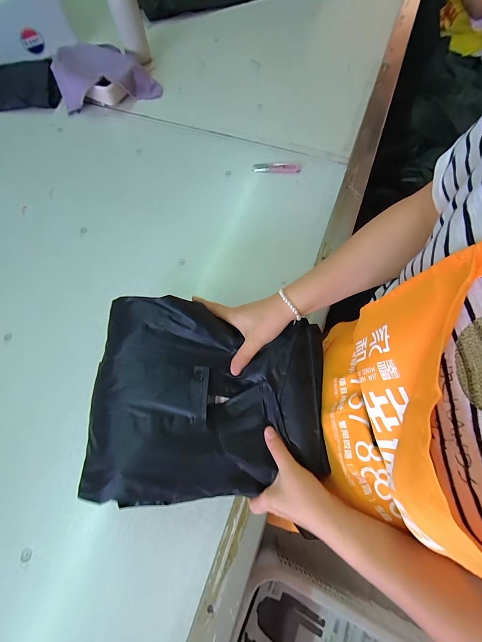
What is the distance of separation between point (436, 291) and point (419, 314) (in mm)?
20

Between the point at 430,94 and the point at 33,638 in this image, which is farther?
the point at 430,94

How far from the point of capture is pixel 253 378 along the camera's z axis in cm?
35.9

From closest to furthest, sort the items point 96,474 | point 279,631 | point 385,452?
point 385,452, point 96,474, point 279,631

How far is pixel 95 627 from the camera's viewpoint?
0.35m

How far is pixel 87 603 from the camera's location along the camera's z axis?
36.2 centimetres

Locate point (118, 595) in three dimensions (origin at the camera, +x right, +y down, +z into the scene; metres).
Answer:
(-0.160, 0.362, 0.364)

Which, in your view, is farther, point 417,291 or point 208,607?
point 208,607

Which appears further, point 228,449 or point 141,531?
point 141,531

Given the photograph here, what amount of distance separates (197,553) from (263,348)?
28.7 centimetres

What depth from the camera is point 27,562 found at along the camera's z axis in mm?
374

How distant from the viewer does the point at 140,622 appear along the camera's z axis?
0.35 m

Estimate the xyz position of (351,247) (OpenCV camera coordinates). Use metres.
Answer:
(0.134, -0.088, 0.334)

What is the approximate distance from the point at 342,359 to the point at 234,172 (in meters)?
0.47

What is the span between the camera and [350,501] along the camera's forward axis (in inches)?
12.17

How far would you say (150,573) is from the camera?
368 millimetres

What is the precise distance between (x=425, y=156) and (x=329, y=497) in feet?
4.09

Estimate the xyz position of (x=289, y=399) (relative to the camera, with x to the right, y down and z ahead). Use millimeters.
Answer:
(60, 98, 342)

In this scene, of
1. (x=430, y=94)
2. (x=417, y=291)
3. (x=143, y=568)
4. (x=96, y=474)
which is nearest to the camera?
(x=417, y=291)

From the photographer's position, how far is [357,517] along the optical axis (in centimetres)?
28.3

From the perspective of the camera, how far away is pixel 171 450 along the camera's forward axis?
325 mm

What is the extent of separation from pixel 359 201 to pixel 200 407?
0.51m

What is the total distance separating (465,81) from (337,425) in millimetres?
1340
